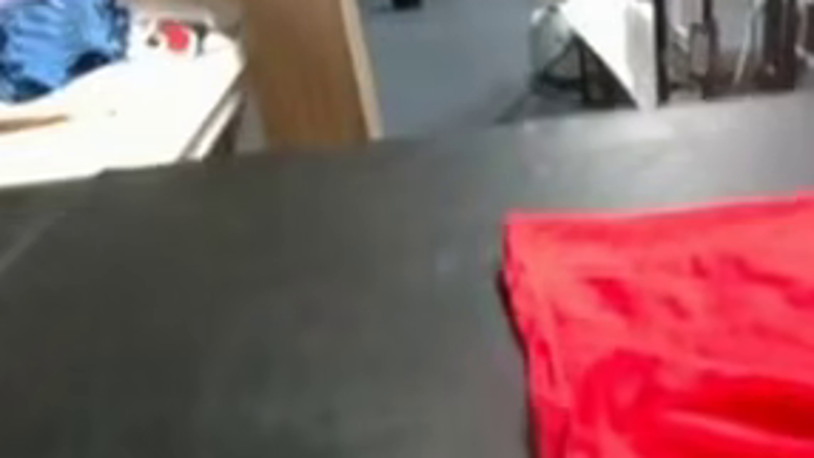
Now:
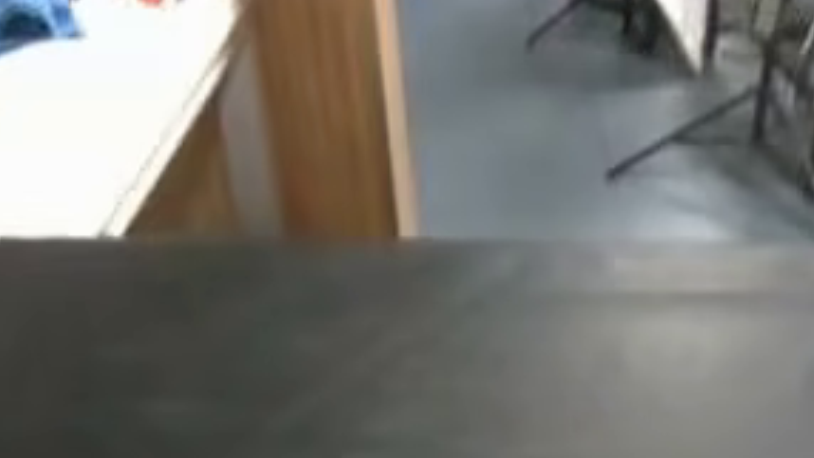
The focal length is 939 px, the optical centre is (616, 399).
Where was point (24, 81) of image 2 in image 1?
[97, 93]
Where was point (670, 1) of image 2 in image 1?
[619, 65]
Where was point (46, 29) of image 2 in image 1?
[109, 61]
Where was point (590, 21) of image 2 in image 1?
[551, 98]
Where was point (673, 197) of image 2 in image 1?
hidden
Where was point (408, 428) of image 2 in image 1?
[388, 209]
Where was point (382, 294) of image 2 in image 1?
[366, 161]
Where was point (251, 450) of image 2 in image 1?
[289, 228]
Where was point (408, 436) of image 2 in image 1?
[388, 212]
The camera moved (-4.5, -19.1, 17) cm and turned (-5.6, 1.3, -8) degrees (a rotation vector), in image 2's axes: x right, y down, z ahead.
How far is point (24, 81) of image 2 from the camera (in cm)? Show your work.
Match in image 1: (97, 93)
Lens distortion: small
Corrected for the turn = (97, 93) rotated by (5.6, -1.3, 8) degrees = (103, -93)
Parallax in y = -93 - 81 = -174 px
Pixels from centre = -93 - 399 = -492 px
Depth = (focal length * move down - pixels from centre * move ahead) / parallax = (939 * (-19.1) - (-492) * 17) / (-174) = (-17934.9 - (-8364)) / (-174) = -9570.9 / (-174) = 55.0 cm
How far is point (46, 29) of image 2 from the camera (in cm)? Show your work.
Match in image 1: (109, 61)
Lens distortion: small
Corrected for the turn = (109, 61) rotated by (5.6, -1.3, 8) degrees = (119, -126)
Parallax in y = -126 - 29 = -155 px
Pixels from centre = -126 - 399 = -525 px
Depth = (focal length * move down - pixels from centre * move ahead) / parallax = (939 * (-19.1) - (-525) * 17) / (-155) = (-17934.9 - (-8925)) / (-155) = -9009.9 / (-155) = 58.1 cm
